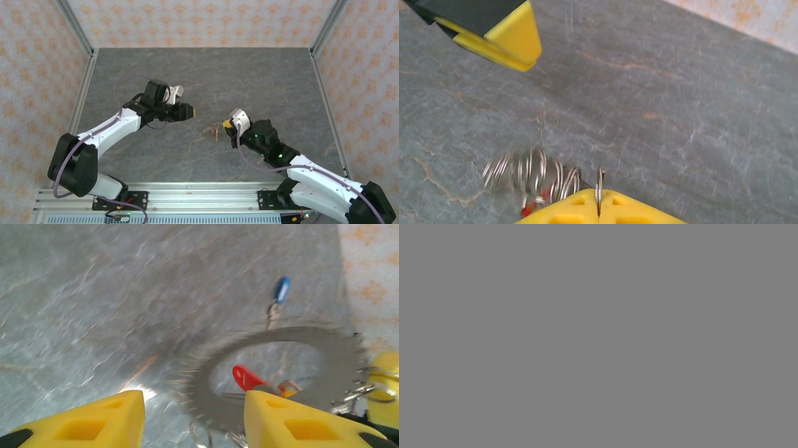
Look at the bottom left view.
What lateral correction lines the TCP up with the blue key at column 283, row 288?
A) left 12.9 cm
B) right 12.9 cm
B
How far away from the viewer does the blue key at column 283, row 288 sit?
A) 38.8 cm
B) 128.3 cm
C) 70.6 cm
A
